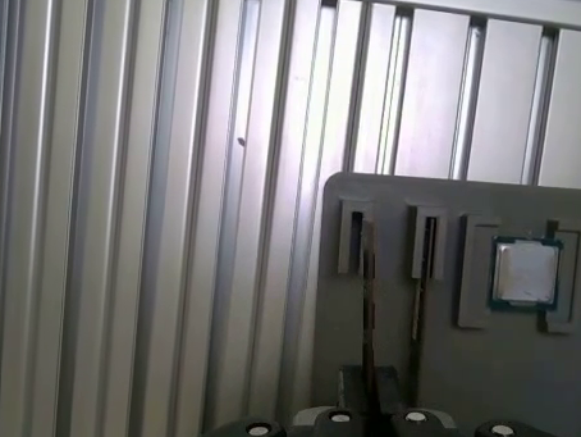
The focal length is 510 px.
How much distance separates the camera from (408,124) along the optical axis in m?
0.26

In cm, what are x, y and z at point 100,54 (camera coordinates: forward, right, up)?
(27.2, -9.7, 8.4)

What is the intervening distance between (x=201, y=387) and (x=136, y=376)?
0.04m

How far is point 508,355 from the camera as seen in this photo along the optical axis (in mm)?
257

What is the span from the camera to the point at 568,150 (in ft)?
0.85

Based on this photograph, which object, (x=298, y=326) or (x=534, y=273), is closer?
(x=534, y=273)

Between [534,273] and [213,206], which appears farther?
[213,206]

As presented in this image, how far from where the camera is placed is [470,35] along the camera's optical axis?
262 mm

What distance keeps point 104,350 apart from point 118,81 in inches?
5.64

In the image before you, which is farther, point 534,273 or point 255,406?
point 255,406

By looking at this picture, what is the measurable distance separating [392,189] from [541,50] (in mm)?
110

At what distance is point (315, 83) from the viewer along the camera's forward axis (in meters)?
0.27

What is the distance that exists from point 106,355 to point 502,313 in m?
0.21

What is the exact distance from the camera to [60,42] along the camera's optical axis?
10.74 inches

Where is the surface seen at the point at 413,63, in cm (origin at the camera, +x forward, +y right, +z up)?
(26.3, 6.5, 8.1)

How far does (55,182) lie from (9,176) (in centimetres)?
2.4

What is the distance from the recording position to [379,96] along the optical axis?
26.5 cm

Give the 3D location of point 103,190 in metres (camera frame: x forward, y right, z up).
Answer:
(0.275, -0.098, 0.015)

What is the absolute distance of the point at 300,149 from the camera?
268mm

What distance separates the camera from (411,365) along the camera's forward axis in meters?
0.26

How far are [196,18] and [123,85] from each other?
0.167 feet
